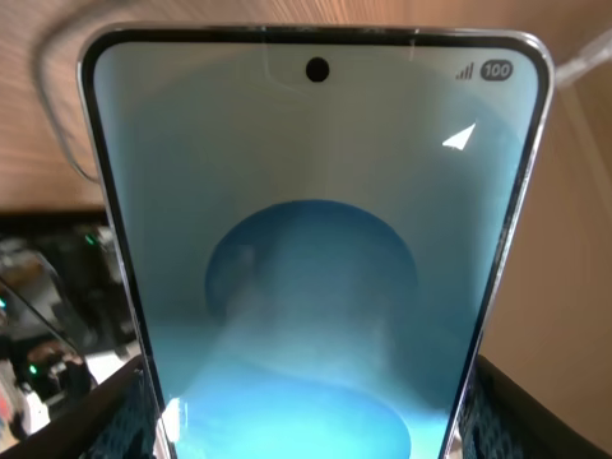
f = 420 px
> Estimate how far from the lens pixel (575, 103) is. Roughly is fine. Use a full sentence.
The depth at pixel (575, 103) is 0.81 metres.
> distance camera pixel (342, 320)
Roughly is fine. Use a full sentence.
Pixel (342, 320) lies at roughly 0.08 metres from the camera.
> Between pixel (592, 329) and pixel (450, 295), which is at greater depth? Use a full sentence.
Comparing pixel (450, 295) and pixel (592, 329), the more distant object is pixel (592, 329).
